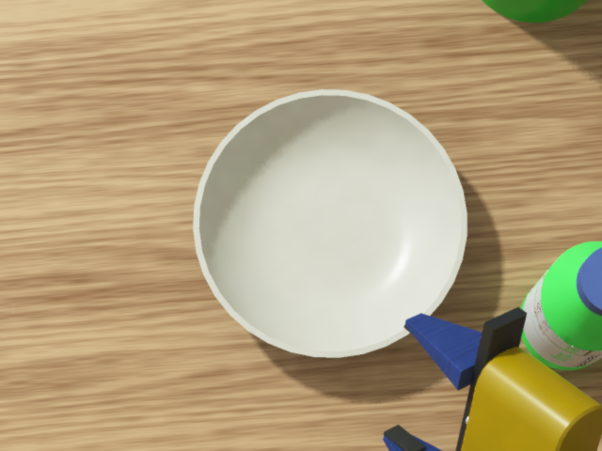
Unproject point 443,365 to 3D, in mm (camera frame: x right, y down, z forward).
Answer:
(61, 60, 698)

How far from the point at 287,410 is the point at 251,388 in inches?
0.84

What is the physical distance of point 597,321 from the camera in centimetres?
72.1

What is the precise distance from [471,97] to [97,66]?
19.9cm

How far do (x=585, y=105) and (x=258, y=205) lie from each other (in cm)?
18.1

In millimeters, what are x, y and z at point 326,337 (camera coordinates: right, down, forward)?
(13, 57, 819)

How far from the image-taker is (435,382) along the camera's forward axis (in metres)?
0.83

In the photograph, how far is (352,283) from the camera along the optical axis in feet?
2.75

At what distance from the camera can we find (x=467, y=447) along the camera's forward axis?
0.70 meters

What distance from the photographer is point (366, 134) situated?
2.768 feet

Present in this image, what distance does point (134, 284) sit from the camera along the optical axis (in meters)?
0.84

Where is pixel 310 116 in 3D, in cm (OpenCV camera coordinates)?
(0.5, -5.7, 84.0)

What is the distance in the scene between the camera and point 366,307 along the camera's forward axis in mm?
832

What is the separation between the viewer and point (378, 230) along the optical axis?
2.765 ft

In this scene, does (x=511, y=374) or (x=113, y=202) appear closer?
(x=511, y=374)

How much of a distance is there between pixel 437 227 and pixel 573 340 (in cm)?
11.8

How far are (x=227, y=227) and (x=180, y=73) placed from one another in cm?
9.1

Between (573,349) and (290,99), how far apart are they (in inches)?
7.61

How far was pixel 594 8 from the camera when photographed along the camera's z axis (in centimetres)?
87.0

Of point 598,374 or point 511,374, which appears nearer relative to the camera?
point 511,374
